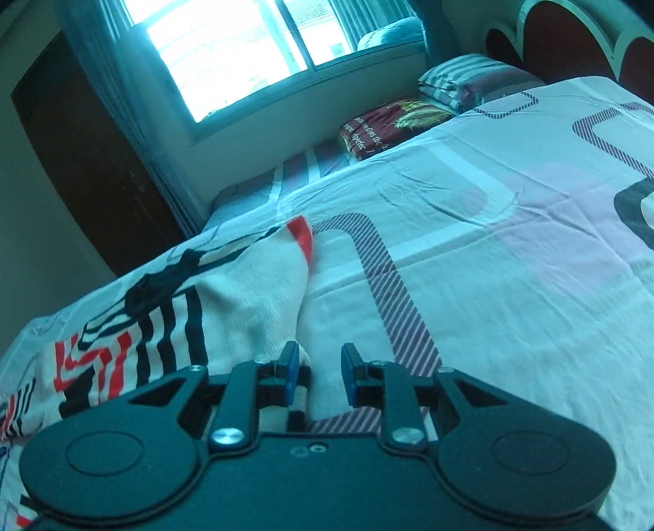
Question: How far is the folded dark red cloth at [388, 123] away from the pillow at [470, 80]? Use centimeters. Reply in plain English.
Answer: Taking depth into account, the folded dark red cloth at [388, 123] and the pillow at [470, 80] are 43.5 cm apart.

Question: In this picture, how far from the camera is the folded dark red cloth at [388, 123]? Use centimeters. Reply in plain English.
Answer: Seen from the camera, the folded dark red cloth at [388, 123] lies at a depth of 115.7 cm.

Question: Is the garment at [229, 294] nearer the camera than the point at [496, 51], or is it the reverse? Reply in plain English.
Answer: The nearer to the camera, of the garment at [229, 294] and the point at [496, 51], is the garment at [229, 294].

